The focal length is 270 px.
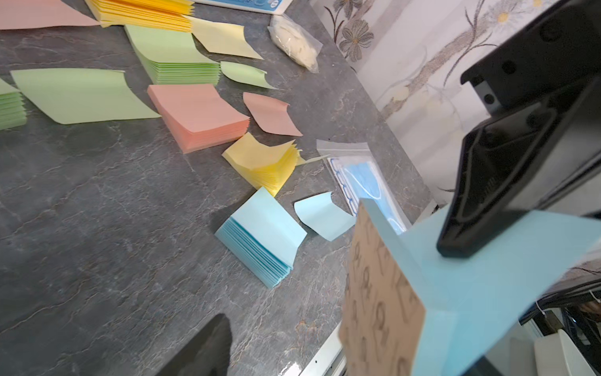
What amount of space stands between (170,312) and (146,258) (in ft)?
0.144

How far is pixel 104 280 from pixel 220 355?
15.8cm

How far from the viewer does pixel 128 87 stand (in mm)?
283

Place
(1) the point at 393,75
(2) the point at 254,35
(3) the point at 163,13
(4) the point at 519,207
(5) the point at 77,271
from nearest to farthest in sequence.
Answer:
(4) the point at 519,207 < (5) the point at 77,271 < (3) the point at 163,13 < (2) the point at 254,35 < (1) the point at 393,75

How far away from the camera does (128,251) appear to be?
222 millimetres

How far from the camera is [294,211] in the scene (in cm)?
34.6

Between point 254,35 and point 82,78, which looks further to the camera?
point 254,35

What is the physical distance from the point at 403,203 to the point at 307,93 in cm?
29.0

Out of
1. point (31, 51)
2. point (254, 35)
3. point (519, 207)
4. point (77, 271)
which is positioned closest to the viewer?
point (519, 207)

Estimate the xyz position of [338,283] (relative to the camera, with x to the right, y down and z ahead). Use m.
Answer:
(0.050, 0.113, 0.336)

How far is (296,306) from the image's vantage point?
0.286 metres

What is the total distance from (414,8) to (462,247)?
78.2 cm

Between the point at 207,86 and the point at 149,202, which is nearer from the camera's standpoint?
the point at 149,202

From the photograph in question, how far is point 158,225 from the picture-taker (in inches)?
9.57

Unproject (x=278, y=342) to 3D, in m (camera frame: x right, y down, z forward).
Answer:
(-0.019, 0.137, 0.258)

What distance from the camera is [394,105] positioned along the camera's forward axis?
76.2 cm

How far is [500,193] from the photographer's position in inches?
3.60

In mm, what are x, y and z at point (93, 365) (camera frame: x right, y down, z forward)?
(-129, 104, 184)

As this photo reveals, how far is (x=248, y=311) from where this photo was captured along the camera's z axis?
0.836 ft

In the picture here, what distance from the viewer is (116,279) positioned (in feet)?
0.689

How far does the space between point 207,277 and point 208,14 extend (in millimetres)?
378

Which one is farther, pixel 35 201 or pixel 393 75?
pixel 393 75

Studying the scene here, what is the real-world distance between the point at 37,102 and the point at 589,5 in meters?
0.344
